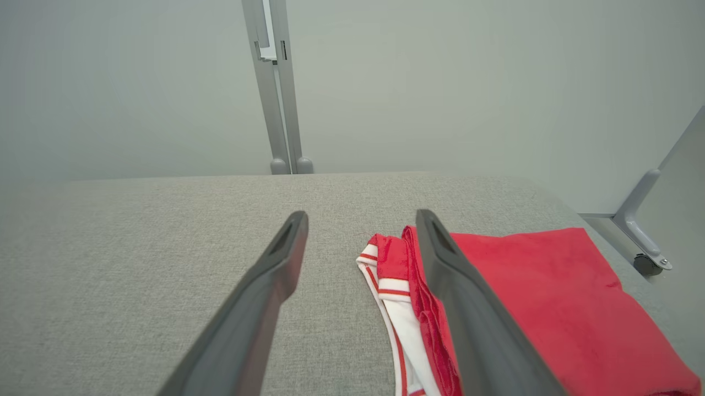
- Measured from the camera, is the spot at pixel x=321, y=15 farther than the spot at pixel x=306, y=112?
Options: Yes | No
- No
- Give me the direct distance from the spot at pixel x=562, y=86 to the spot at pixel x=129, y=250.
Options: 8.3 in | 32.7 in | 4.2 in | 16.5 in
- 32.7 in
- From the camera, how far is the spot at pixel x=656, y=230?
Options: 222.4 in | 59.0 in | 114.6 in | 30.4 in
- 30.4 in
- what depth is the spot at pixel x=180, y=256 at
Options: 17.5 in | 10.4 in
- 10.4 in
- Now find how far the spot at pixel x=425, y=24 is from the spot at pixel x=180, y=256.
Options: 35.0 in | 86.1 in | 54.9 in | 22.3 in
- 22.3 in
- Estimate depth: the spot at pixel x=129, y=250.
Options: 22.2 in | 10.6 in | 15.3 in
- 10.6 in
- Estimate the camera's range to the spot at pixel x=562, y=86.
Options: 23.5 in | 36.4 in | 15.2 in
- 23.5 in
